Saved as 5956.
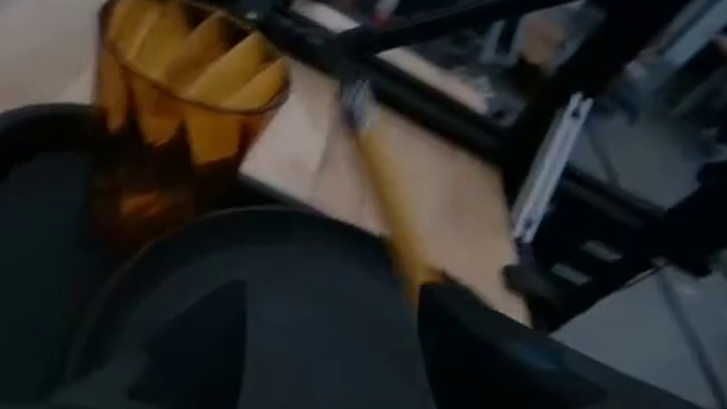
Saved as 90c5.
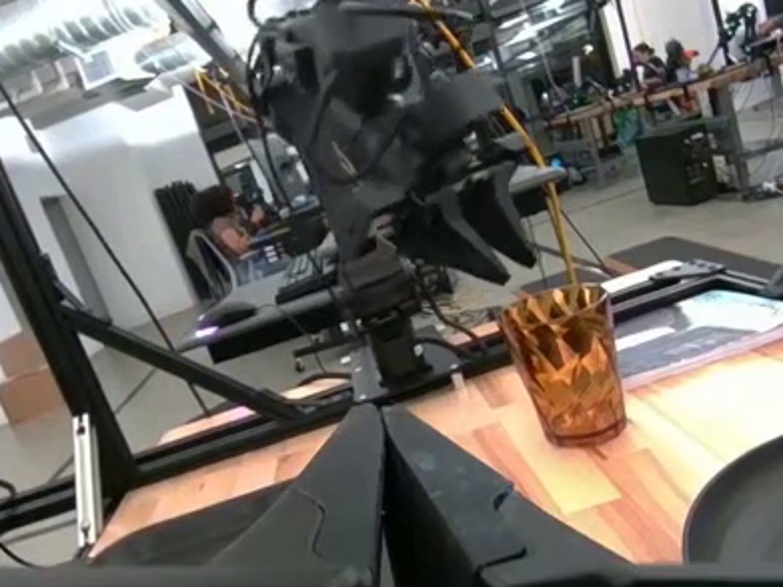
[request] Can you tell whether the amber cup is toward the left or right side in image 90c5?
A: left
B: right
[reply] B
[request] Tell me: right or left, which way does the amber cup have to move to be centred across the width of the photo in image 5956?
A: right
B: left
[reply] A
